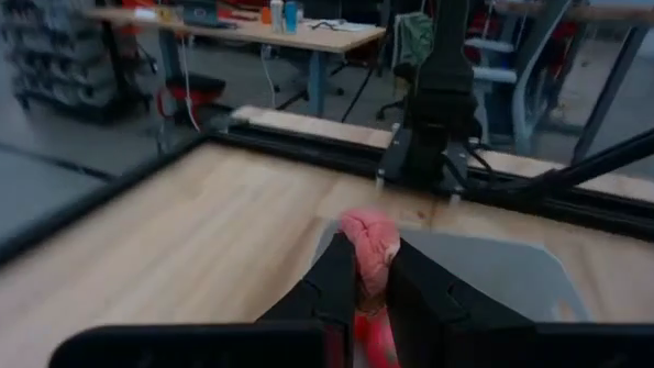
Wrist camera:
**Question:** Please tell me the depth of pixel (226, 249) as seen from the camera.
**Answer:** That's 395 mm.

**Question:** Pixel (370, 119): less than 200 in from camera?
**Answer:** Yes.

